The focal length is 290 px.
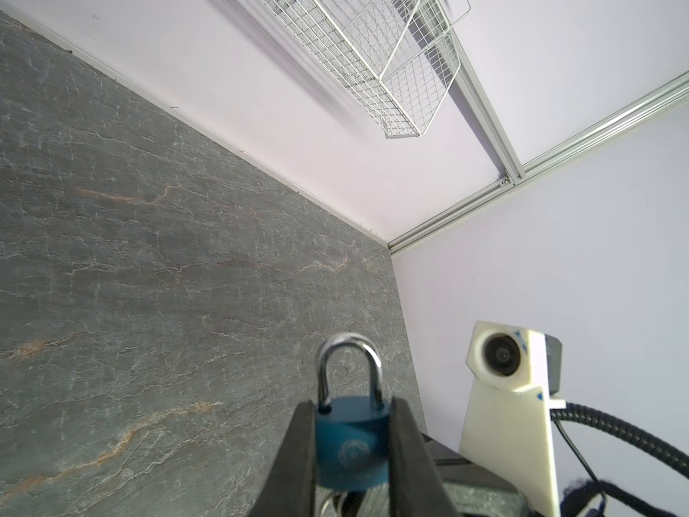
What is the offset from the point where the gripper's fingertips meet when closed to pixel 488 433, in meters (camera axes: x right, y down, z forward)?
(0.078, 0.039, 0.064)

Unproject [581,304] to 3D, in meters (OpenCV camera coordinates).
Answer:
(0.493, 0.089, 0.603)

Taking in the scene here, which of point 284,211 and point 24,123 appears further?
point 284,211

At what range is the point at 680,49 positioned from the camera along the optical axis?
1.735 feet

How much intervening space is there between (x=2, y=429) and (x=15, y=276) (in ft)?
0.401

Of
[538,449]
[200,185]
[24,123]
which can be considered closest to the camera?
[538,449]

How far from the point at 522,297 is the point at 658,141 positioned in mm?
402

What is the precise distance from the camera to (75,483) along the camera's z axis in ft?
0.820

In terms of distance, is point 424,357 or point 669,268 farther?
point 424,357

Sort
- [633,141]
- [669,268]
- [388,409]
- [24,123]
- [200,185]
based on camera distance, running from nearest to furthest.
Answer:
[388,409] < [24,123] < [200,185] < [669,268] < [633,141]

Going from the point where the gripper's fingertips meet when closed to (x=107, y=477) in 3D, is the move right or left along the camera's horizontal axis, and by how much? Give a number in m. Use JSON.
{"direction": "left", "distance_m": 0.213}

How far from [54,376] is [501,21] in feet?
2.289

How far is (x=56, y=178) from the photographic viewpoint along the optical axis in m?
0.323

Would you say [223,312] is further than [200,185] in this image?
No

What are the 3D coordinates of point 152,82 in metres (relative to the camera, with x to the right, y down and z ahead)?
(-0.304, -0.261, 0.459)

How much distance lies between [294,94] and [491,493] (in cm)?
55.9

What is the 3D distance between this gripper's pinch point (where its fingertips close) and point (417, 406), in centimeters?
67.6

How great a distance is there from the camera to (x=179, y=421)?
322mm

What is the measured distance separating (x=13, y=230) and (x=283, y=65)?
401 millimetres

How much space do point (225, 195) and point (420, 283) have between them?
0.567m

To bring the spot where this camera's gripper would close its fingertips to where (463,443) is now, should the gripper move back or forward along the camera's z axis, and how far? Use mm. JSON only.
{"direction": "forward", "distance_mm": 73}

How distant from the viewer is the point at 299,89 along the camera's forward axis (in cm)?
51.3

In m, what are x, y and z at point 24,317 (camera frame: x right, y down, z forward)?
(-0.289, 0.050, 0.265)

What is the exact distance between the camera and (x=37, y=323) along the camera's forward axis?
0.883ft

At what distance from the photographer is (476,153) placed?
684mm

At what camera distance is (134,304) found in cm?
33.2

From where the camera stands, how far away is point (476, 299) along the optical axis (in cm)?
73.5
